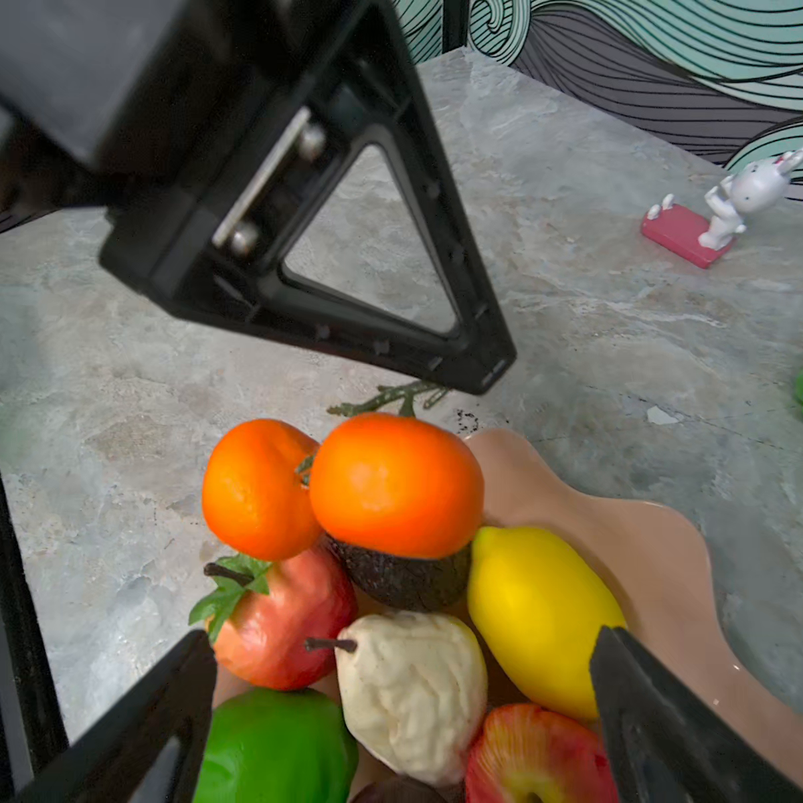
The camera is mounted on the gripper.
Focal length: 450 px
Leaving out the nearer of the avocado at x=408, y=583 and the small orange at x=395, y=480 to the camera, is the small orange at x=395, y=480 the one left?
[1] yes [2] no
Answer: [2]
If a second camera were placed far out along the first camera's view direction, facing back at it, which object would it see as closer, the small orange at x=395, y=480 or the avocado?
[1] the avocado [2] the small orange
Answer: [1]
